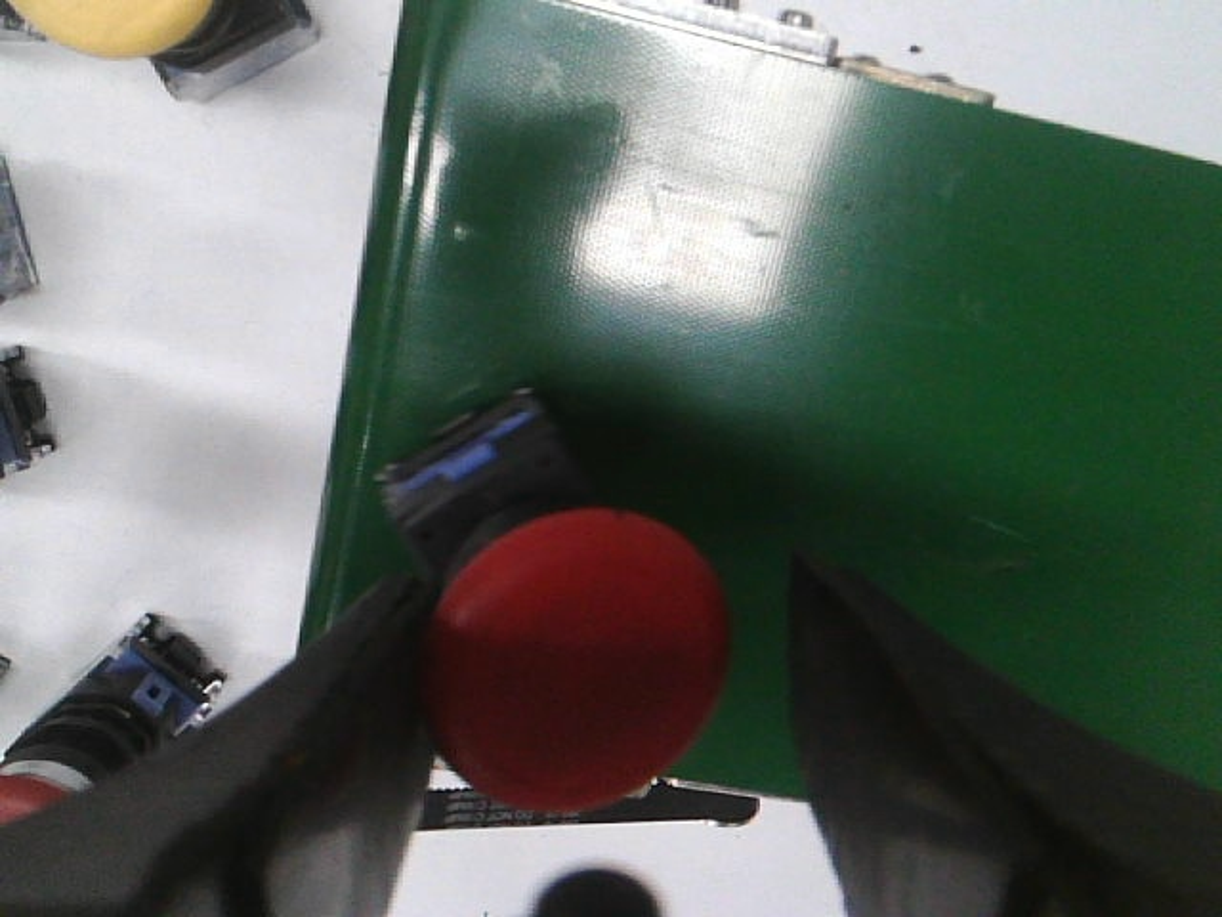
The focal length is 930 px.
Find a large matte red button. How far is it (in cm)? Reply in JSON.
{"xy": [579, 640], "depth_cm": 10.7}
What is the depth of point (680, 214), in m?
0.178
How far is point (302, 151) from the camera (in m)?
0.236
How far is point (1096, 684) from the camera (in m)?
0.208
